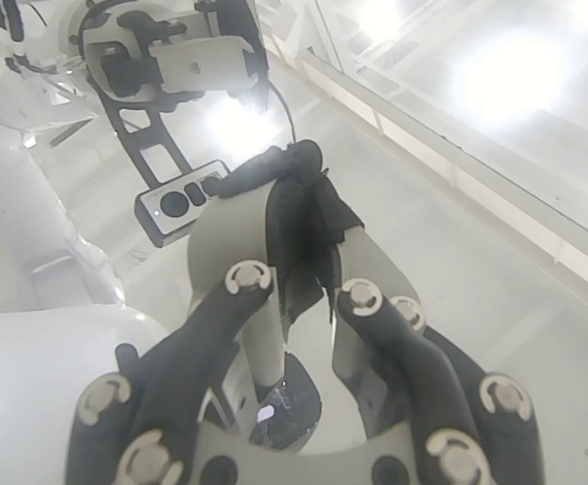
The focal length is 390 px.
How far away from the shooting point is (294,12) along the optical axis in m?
5.552

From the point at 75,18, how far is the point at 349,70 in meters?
6.006

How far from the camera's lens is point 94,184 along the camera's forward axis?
5759 mm

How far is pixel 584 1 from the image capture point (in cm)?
394.8

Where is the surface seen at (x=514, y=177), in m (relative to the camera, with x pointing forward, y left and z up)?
(4.016, -2.344, 0.716)

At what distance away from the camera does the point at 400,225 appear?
484.9 cm

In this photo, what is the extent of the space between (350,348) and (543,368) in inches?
185.18

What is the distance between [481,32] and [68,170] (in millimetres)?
5970

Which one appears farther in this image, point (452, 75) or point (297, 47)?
point (297, 47)

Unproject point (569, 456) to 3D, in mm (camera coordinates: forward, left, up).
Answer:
(3731, -2507, -1887)

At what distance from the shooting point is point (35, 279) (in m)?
0.590

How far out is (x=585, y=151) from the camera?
3681mm

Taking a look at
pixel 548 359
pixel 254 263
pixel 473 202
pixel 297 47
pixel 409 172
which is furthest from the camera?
pixel 297 47

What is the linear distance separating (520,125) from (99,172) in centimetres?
558.1

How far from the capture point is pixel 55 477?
1.181ft

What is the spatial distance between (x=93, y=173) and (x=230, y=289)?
6490 millimetres

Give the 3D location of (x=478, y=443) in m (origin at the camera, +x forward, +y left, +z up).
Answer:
(0.069, -0.031, -0.033)

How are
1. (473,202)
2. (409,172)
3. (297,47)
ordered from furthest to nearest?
(297,47), (409,172), (473,202)

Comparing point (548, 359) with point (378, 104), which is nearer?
point (548, 359)

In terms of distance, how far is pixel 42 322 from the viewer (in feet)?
1.484

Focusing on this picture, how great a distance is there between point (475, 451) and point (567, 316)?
479.7 cm

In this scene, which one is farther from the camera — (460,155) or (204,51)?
(460,155)

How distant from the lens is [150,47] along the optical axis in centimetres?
20.1
